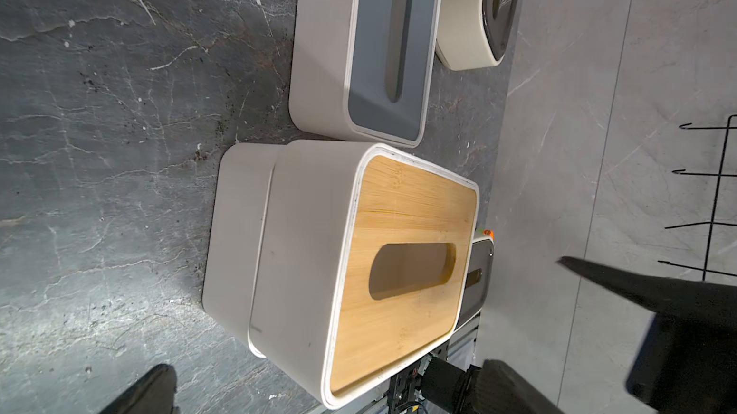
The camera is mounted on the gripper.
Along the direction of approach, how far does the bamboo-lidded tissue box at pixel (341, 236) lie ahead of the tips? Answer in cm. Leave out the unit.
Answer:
5.8
